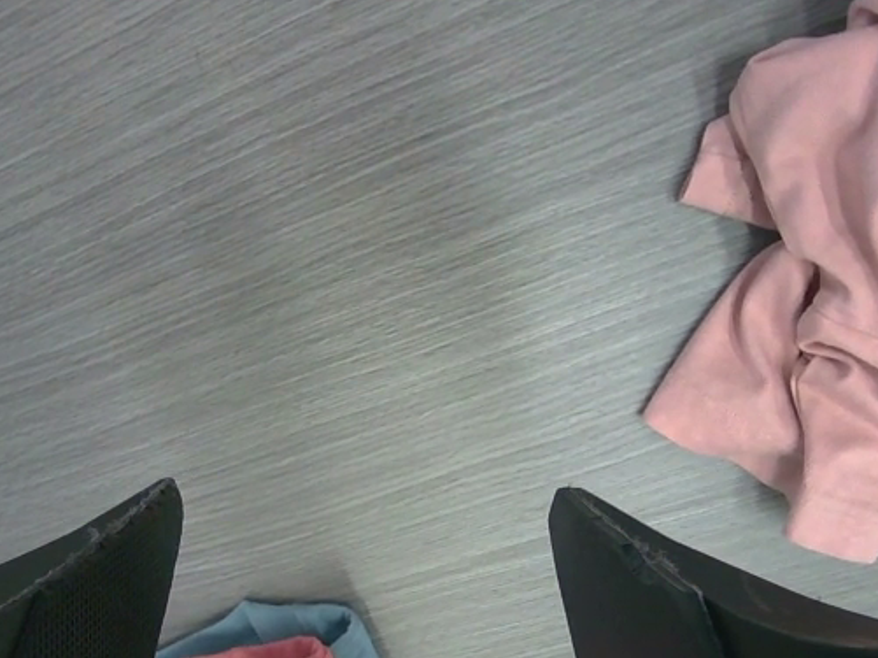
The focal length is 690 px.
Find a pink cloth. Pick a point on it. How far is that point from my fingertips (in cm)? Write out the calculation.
Where the fingertips would meet: at (371, 497), depth ≈ 14.9 cm
Pink cloth: at (808, 381), depth ≈ 28.0 cm
Ahead = object depth − fingertip depth = 28.0 − 14.9 = 13.1 cm
Right of the fingertips ≈ 17.6 cm
Down from the fingertips ≈ -3.1 cm
Distance = √(ahead² + right² + down²) = √(13.1² + 17.6² + (-3.1)²) = 22.2 cm
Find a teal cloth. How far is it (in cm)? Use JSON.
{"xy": [254, 623], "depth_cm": 35.6}
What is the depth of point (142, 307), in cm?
32.9
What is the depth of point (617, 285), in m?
0.298
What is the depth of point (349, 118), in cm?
29.4
